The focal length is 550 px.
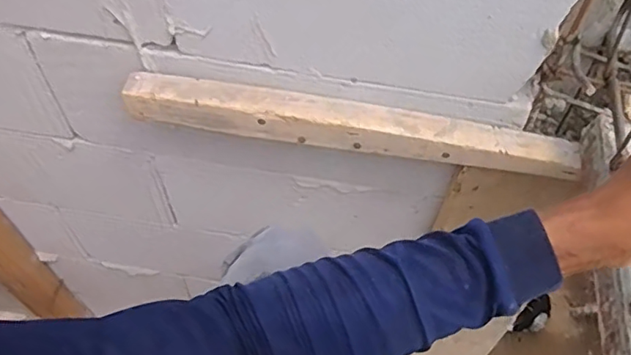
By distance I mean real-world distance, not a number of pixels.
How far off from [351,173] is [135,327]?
0.498m

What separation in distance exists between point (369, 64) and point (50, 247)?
844mm

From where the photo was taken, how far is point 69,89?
2.491ft

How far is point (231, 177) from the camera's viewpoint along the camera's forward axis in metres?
0.837

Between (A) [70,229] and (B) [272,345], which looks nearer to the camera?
(B) [272,345]

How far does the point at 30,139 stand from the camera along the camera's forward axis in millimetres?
863

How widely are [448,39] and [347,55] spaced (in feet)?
0.364

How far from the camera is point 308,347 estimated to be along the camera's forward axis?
35.6 centimetres

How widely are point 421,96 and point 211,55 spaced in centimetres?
24.6

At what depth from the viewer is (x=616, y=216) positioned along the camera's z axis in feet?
1.044

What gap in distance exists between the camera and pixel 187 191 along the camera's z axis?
0.887m

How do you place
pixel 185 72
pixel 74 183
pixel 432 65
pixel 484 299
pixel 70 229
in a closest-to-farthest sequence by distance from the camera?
pixel 484 299
pixel 432 65
pixel 185 72
pixel 74 183
pixel 70 229

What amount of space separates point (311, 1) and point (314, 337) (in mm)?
350

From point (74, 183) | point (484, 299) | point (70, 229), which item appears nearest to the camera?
point (484, 299)

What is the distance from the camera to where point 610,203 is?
323 millimetres

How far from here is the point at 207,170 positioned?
0.837 meters

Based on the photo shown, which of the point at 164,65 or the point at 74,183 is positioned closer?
the point at 164,65

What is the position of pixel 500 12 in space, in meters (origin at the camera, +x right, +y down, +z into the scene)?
(0.178, -0.158, 0.530)

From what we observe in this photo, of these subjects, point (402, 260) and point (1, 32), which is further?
point (1, 32)

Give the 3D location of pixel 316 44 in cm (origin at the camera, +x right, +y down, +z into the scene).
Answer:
(0.1, -14.5, 60.7)

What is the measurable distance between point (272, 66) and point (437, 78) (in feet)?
0.617

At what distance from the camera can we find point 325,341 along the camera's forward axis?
35.5cm

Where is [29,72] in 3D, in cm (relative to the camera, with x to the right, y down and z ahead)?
(-37.8, -13.9, 74.9)
